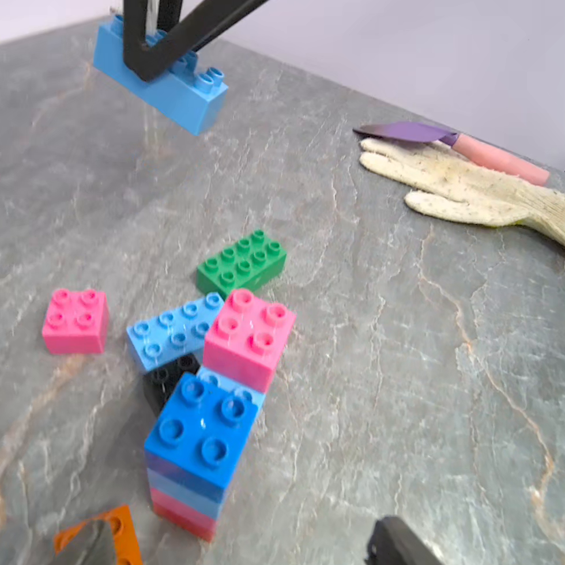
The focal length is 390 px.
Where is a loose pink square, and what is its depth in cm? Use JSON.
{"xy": [75, 321], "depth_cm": 23.1}
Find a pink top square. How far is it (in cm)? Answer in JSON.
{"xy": [249, 338], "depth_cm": 16.6}
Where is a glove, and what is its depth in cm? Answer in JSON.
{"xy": [476, 190], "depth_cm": 40.8}
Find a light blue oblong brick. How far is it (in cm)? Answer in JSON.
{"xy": [164, 80], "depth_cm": 18.0}
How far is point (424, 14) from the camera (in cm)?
50.0
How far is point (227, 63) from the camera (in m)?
0.552
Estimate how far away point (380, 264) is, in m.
0.327
